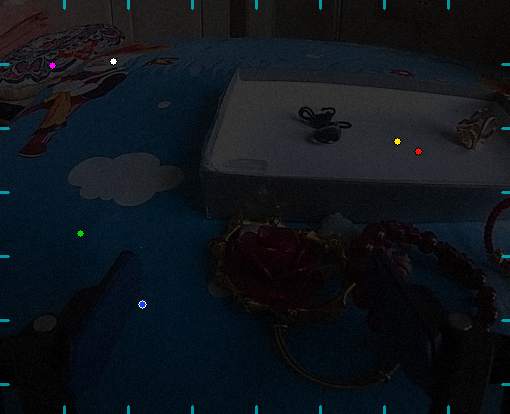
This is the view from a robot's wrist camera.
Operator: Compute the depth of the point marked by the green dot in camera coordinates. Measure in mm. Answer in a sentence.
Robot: In this image, the depth of the point marked by the green dot is roughly 177 millimetres.
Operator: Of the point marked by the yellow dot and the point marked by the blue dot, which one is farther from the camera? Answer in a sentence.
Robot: From the camera's viewpoint, the farther of the point marked by the blue dot and the point marked by the yellow dot is the point marked by the yellow dot.
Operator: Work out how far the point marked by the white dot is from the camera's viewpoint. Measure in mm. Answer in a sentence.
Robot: In camera coordinates, the point marked by the white dot has a depth of 403 millimetres.
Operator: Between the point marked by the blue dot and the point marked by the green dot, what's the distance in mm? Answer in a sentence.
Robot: In the real scene, the point marked by the blue dot and the point marked by the green dot are separated by 65 millimetres, point to point.
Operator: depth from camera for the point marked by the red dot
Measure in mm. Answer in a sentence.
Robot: Looking through the camera, the point marked by the red dot is about 239 millimetres away.
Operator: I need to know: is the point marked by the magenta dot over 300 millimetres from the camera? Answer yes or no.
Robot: yes
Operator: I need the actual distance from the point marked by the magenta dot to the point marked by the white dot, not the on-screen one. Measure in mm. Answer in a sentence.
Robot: A string stretched from the point marked by the magenta dot to the point marked by the white dot would measure 274 millimetres.
